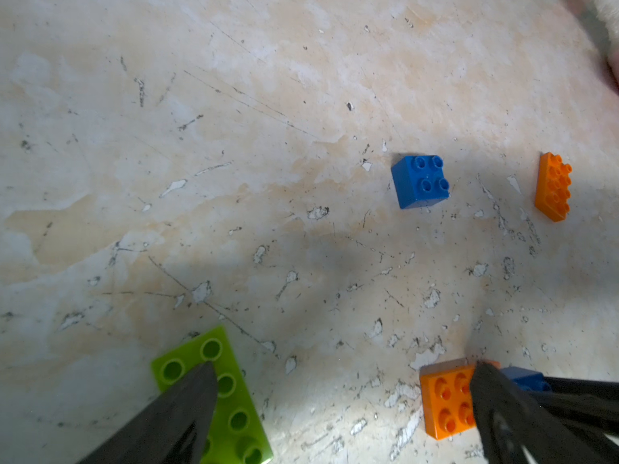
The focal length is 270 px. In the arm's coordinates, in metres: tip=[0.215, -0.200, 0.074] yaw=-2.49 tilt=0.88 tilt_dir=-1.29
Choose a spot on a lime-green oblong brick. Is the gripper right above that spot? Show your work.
Lime-green oblong brick: pixel (238, 398)
Where the gripper would land: (301, 356)
Gap right in the picture ~ -0.031 m
Gap up in the picture ~ -0.014 m
Picture right, in the arm's axes = (cos(yaw), sin(yaw)) = (cos(-2.49), sin(-2.49)) = (-0.795, -0.606)
Picture up, in the arm's axes = (-sin(yaw), cos(yaw)) = (0.606, -0.795)
Move = gap right * picture right + gap up * picture up = -0.031 * (-0.795, -0.606) + (-0.014) * (0.606, -0.795) = (0.016, 0.030) m
Goal = tip + move = (0.215, -0.200) + (0.016, 0.030) = (0.231, -0.170) m
Distance to move = sqrt(0.016**2 + 0.030**2) = 0.034 m
Lined up (within 0.02 m)? 0.034 >= 0.02, so no
